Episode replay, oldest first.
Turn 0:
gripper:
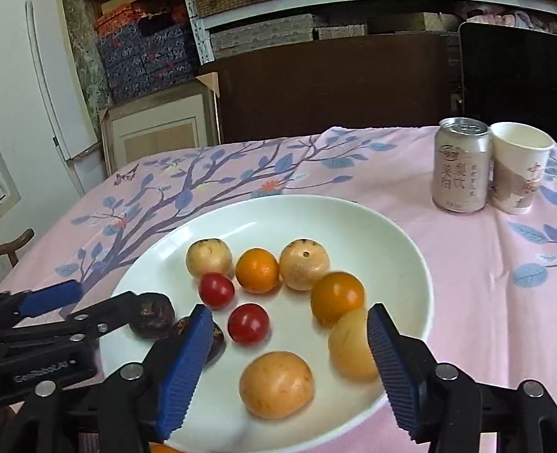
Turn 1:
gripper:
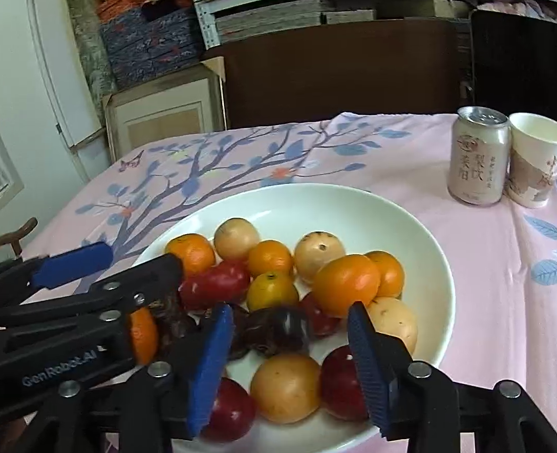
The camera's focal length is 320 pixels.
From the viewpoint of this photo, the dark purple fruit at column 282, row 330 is 6.9 inches away.
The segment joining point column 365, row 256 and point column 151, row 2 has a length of 60.9 inches.
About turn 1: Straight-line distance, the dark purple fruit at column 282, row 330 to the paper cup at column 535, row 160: 10.8 inches.
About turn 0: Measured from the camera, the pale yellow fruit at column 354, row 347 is 6.8 inches away.
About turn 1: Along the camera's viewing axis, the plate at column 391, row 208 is 10.0 inches out.
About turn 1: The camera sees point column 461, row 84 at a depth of 32.4 inches.
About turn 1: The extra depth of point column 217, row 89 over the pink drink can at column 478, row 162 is 31.8 inches.
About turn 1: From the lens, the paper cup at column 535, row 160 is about 8.7 inches away.
